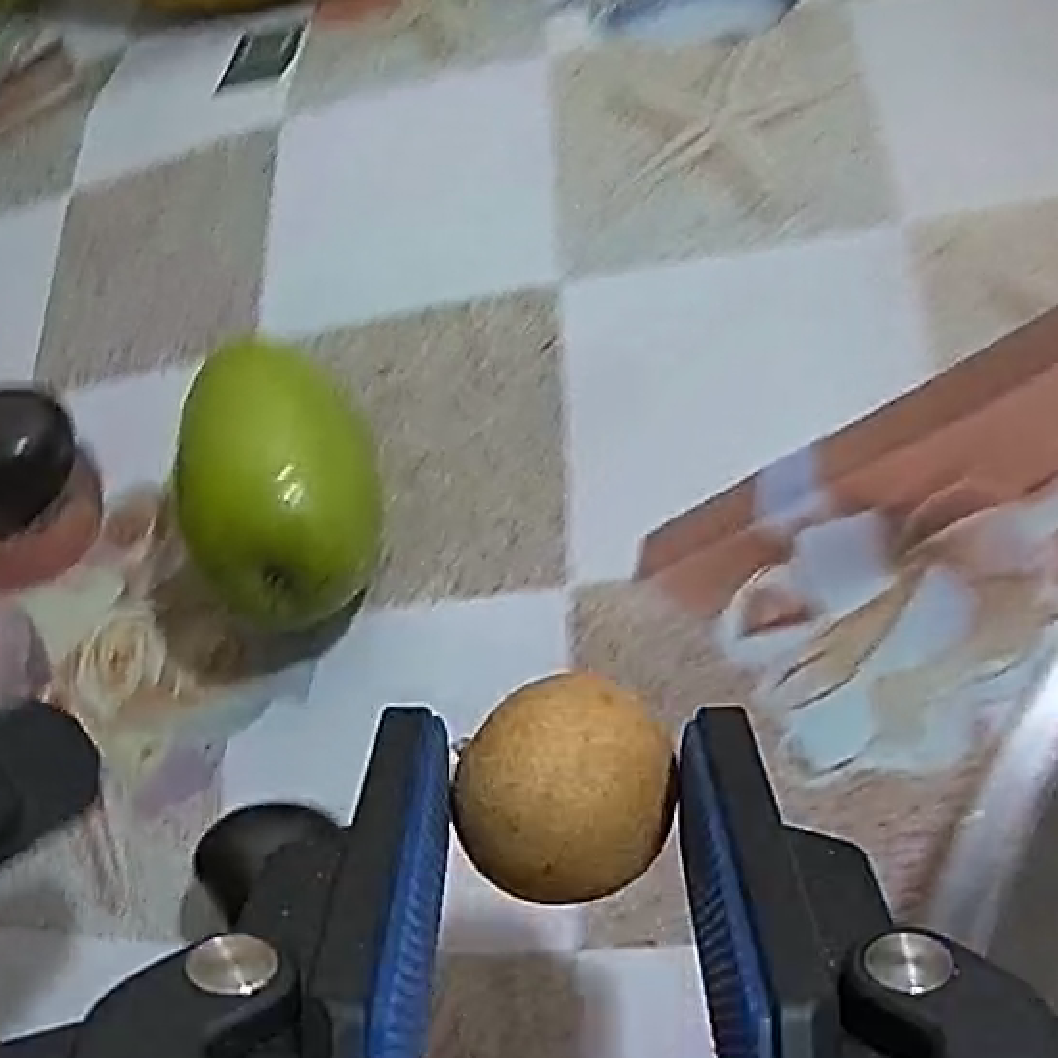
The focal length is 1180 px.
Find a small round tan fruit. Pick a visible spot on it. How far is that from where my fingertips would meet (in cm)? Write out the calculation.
Where the fingertips would meet: pixel (558, 765), depth: about 12.9 cm
Small round tan fruit: pixel (561, 788), depth: about 12.1 cm
Forward = object depth - fingertip depth = 12.1 - 12.9 = -0.8 cm
Right of the fingertips: about 0.0 cm
Down from the fingertips: about 0.0 cm
Distance = sqrt(forward^2 + right^2 + down^2) = sqrt((-0.8)^2 + 0.0^2 + 0.0^2) = 0.8 cm
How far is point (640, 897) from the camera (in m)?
0.172
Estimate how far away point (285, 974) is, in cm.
7.8
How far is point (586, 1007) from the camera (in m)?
0.167
